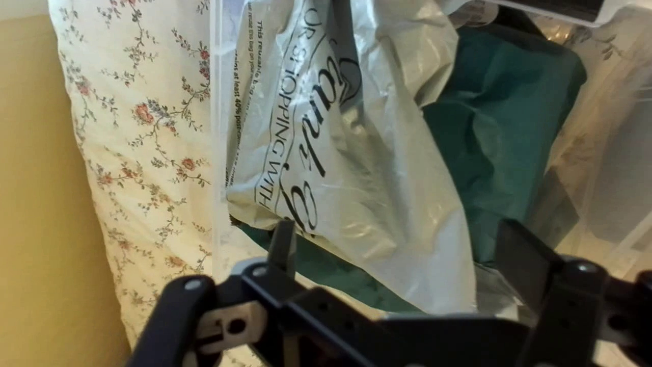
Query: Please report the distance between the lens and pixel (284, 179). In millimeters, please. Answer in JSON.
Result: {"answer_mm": 289}
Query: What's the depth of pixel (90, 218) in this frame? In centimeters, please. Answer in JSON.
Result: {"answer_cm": 94}
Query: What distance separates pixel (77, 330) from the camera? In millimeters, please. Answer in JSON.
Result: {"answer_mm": 1029}
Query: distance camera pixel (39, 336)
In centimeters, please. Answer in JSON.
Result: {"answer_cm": 92}
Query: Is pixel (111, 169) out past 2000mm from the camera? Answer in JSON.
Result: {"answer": false}
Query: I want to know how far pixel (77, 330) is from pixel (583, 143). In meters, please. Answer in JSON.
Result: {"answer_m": 1.25}
